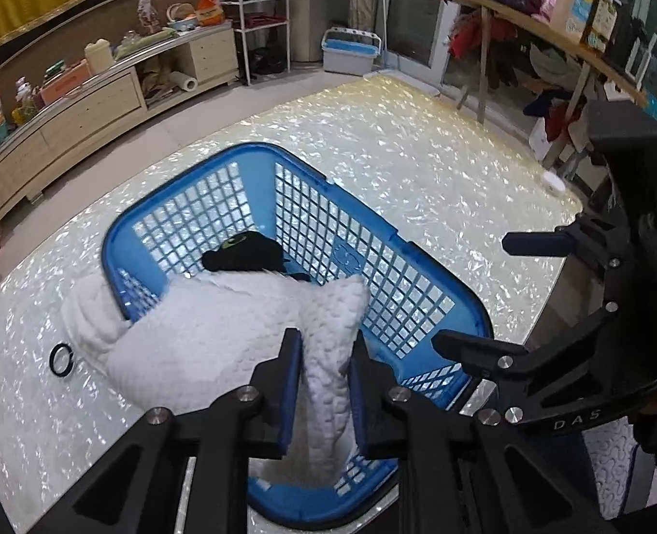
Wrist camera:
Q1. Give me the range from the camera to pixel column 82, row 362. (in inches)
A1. Roughly 9.9 inches from the viewpoint.

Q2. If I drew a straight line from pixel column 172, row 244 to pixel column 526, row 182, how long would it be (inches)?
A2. Estimated: 22.9 inches.

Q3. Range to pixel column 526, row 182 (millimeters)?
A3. It's about 457 millimeters away.

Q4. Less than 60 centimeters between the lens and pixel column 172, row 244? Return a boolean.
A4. true

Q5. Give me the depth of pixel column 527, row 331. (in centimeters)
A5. Estimated at 30.4 centimeters.

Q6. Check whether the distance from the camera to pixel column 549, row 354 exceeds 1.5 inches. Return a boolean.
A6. true

